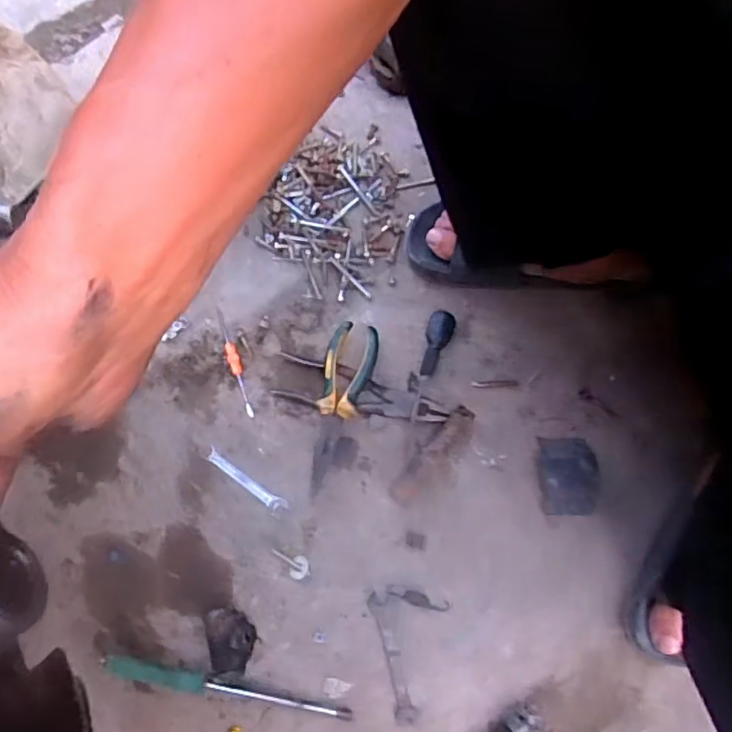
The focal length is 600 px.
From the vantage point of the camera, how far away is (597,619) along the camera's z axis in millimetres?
634

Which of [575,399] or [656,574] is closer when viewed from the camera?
[656,574]

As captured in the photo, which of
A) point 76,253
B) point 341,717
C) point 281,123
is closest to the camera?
point 76,253

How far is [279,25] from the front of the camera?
19.2 cm

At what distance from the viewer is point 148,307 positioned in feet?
0.659

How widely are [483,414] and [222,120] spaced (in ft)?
1.774

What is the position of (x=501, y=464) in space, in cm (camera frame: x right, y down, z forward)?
(15.1, 10.9, 66.6)

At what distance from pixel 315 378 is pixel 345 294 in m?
0.108

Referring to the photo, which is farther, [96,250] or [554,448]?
[554,448]

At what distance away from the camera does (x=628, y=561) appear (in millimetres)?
639

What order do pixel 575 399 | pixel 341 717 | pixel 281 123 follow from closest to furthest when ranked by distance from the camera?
pixel 281 123 < pixel 341 717 < pixel 575 399

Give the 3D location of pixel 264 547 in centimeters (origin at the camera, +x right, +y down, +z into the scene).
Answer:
(-11.0, 19.7, 64.7)

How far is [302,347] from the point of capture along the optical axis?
695 mm

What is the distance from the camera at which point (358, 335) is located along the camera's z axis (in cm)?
69.7

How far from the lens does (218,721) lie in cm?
60.9

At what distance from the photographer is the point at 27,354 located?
176 mm

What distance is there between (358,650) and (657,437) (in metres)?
0.396

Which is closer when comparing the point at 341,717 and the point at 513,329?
the point at 341,717

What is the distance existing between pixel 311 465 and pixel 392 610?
0.578ft

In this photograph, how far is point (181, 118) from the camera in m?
0.183

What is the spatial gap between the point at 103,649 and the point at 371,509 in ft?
1.027

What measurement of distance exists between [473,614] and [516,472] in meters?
0.157

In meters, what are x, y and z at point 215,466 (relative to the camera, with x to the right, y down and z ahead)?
(-0.167, 0.112, 0.666)
